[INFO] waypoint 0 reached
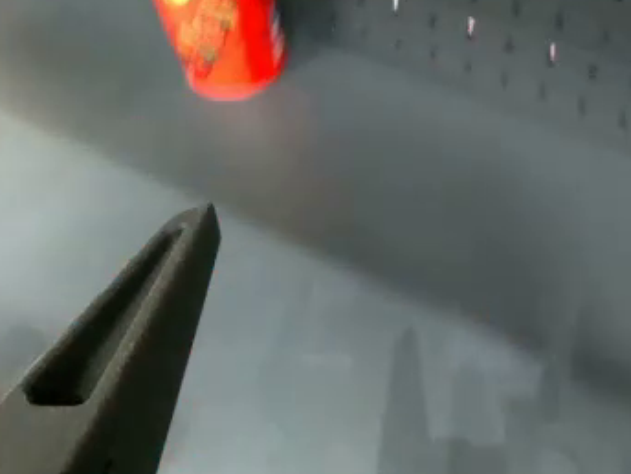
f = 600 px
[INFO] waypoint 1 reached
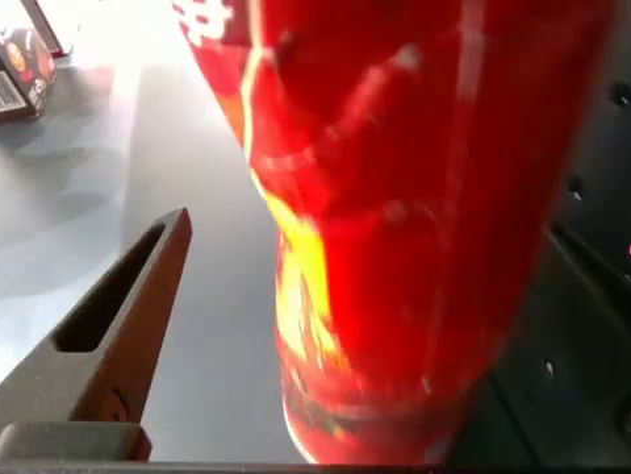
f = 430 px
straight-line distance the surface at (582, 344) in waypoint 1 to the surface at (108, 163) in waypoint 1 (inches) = 11.7
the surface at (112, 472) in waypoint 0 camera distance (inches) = 3.2
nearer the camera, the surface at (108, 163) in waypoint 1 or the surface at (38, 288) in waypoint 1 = surface at (38, 288) in waypoint 1
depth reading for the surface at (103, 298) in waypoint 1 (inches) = 3.5
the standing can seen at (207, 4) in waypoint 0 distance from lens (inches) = 13.7
